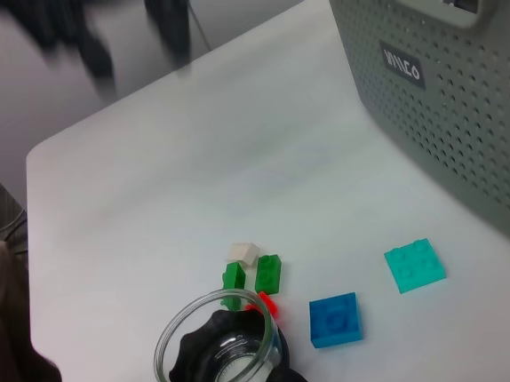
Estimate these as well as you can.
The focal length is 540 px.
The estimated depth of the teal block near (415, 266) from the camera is 360 mm.
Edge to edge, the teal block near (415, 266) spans 31 mm.
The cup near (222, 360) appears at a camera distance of 362 mm.
